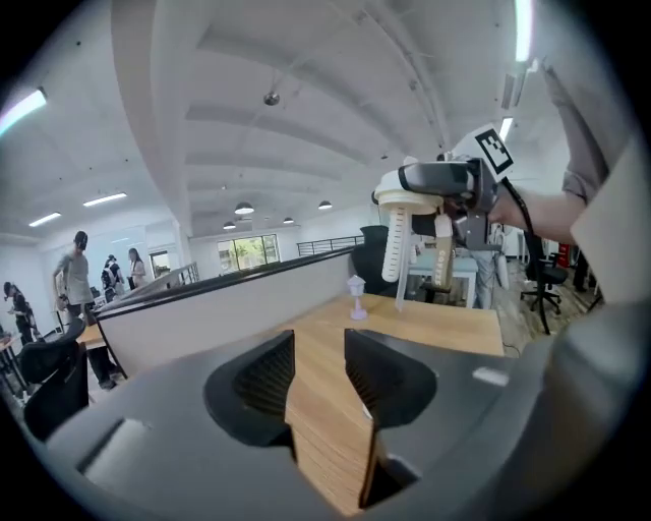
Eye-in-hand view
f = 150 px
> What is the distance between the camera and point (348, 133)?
3392 mm
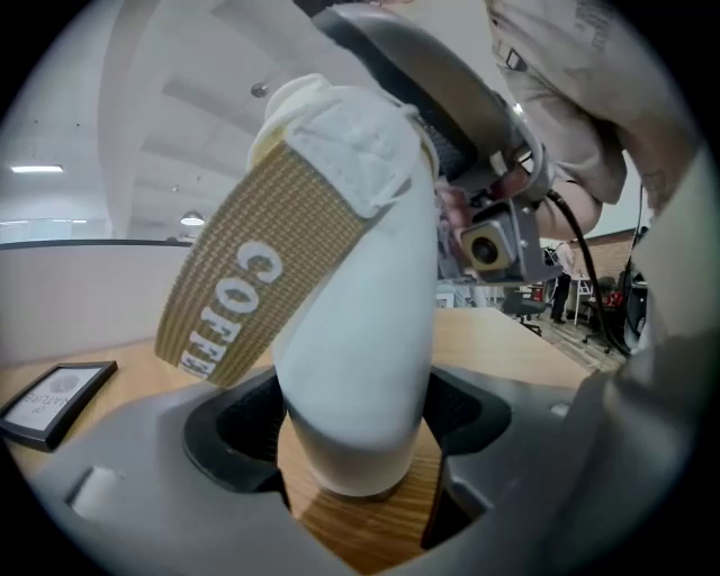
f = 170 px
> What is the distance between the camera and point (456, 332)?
321 mm
